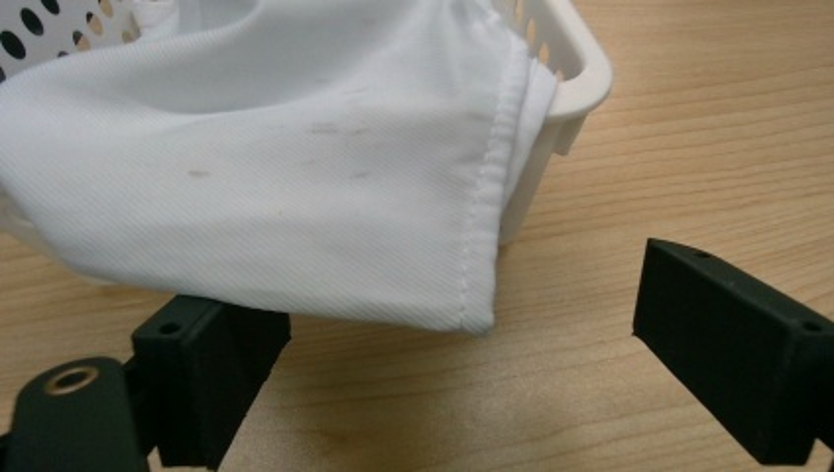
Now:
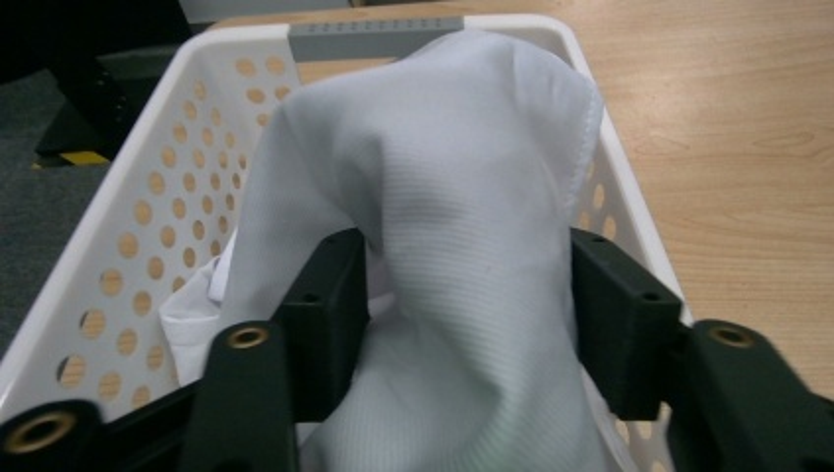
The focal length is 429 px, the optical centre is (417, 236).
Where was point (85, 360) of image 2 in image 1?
out of view
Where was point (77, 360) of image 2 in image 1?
out of view
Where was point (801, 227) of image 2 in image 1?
[644, 0]
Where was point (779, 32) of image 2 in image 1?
out of view
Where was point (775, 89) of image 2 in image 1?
out of view
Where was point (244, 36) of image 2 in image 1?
out of view
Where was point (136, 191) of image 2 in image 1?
out of view
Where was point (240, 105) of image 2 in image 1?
out of view
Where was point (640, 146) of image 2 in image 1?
out of view
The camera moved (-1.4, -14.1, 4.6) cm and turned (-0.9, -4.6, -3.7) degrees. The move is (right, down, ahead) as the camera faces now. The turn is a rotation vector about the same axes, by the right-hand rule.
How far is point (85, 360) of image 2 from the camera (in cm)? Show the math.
In image 1: out of view, so can't triangulate
Estimated depth: about 12.3 cm
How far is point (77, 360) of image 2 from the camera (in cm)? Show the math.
In image 1: out of view, so can't triangulate
Estimated depth: about 12.0 cm
